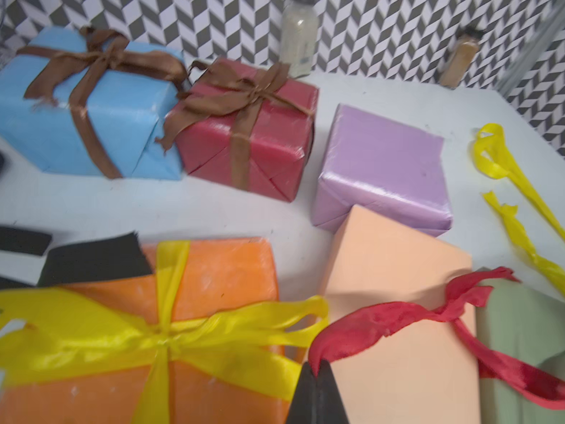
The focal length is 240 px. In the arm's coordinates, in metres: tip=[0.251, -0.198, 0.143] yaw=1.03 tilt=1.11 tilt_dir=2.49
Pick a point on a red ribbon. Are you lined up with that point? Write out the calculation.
Red ribbon: at (556, 394)
Spot straight below the gripper: (278, 378)
Gap right in the image ≈ 0.205 m
Gap up in the image ≈ -0.007 m
Image right, in the arm's axes = (cos(yaw), sin(yaw)) = (cos(1.03), sin(1.03)) = (0.515, 0.857)
Image up, in the arm's axes = (-sin(yaw), cos(yaw)) = (-0.857, 0.515)
Move = gap right × image right + gap up × image up = 0.205 × (0.515, 0.857) + (-0.007) × (-0.857, 0.515) = (0.112, 0.172) m
New position = tip + move = (0.251, -0.198) + (0.112, 0.172) = (0.363, -0.026) m
Length of the move = √(0.112² + 0.172²) = 0.205 m
Lined up (within 0.02 m)? 0.205 ≥ 0.02, so no
